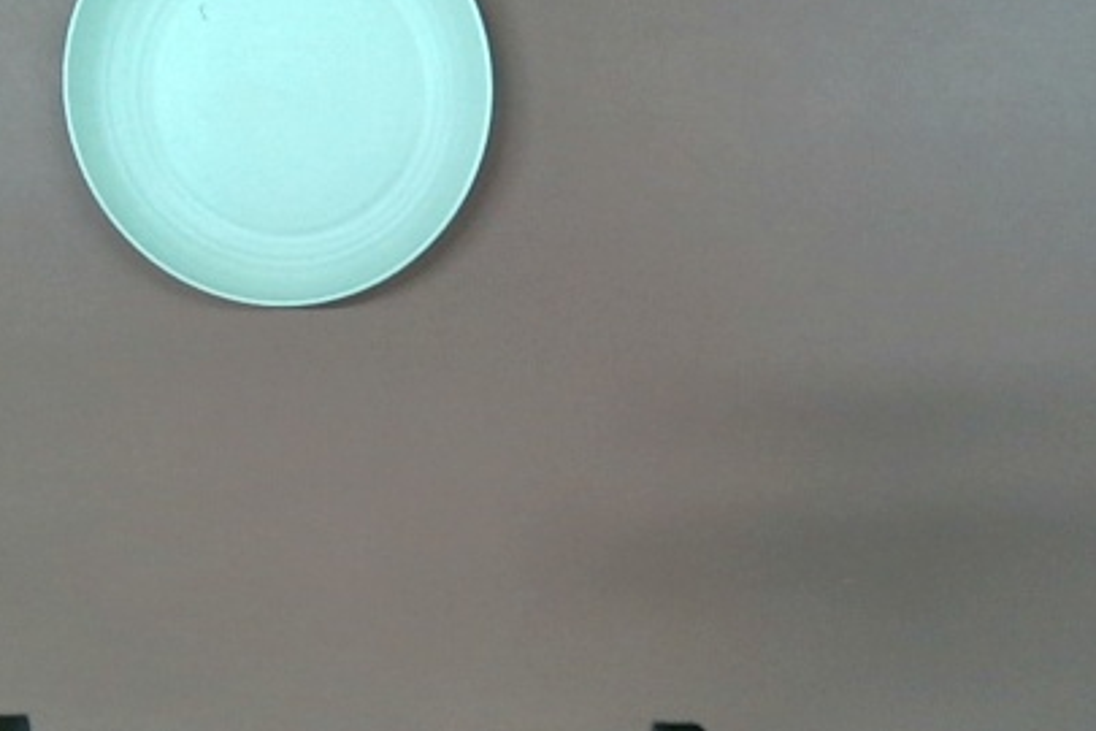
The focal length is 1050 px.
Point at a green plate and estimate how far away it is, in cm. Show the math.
Pixel: (280, 60)
Edge pixels: (66, 85), (491, 85)
Apparent size = 491 - 66 = 425 px
Real size: about 22.6 cm
Depth = focal length * real size / apparent size = 1050 * 22.6 / 425 = 55.8 cm
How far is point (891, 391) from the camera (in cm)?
59.2
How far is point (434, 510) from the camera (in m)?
0.62
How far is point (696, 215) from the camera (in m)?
0.58
